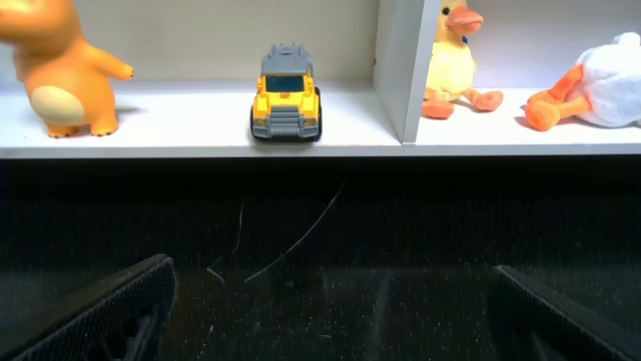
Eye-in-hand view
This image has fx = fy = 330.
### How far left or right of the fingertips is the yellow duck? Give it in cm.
right 12.7 centimeters

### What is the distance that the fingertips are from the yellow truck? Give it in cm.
roughly 19.3 centimeters

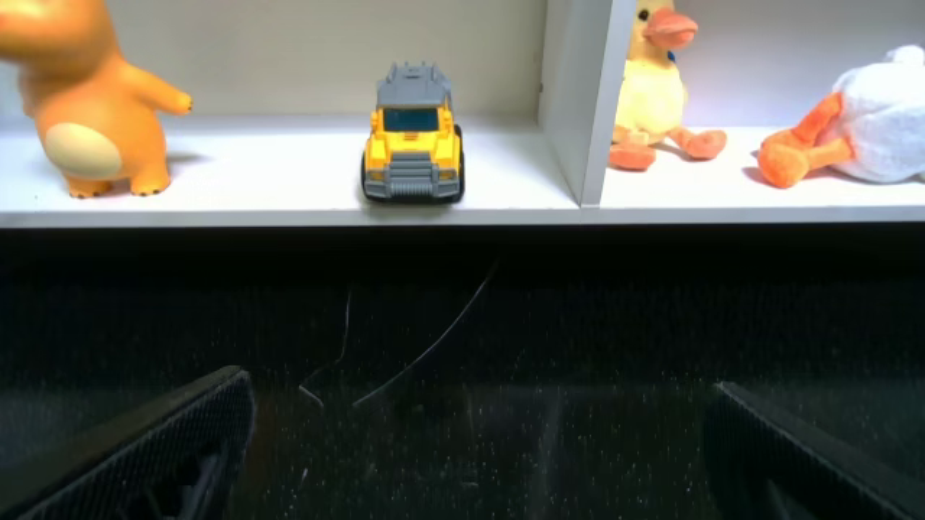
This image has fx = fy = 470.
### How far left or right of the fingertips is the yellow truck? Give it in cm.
left 3.5 centimeters

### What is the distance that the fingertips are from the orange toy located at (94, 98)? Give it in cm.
roughly 30.1 centimeters

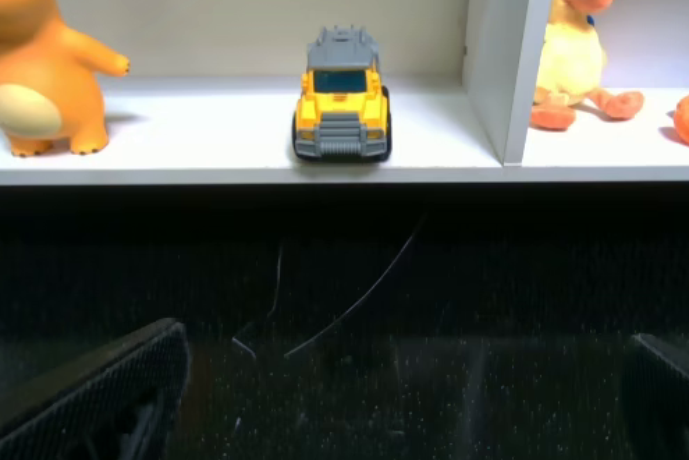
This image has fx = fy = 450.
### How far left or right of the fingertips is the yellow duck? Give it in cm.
right 12.7 centimeters

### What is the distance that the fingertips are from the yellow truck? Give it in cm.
roughly 19.4 centimeters

